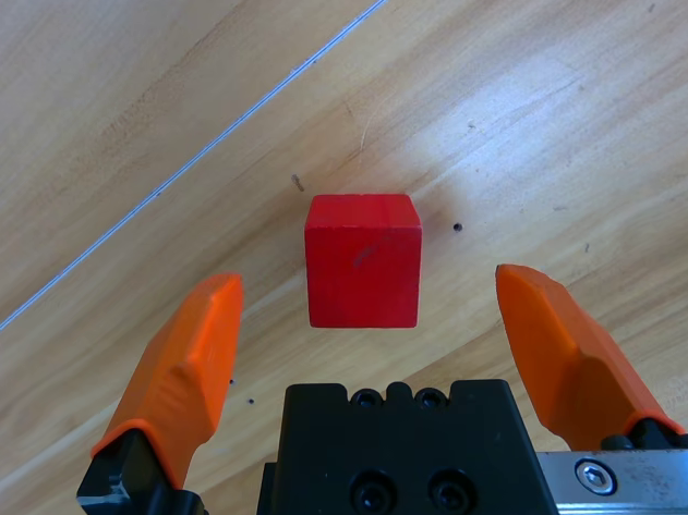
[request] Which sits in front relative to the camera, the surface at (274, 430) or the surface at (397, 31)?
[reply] the surface at (397, 31)
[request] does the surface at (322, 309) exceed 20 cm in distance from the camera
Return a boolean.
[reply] false
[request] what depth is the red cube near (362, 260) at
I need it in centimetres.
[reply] 14.8 cm
